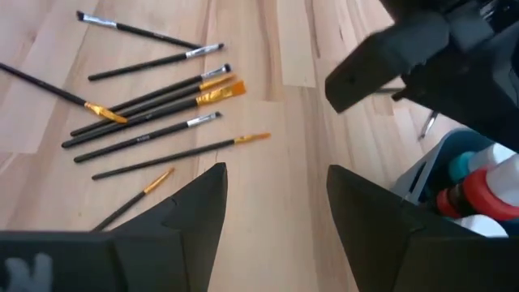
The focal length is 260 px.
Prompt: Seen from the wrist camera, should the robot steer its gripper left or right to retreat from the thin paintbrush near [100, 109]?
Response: right

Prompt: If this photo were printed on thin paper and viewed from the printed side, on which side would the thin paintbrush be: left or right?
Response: left

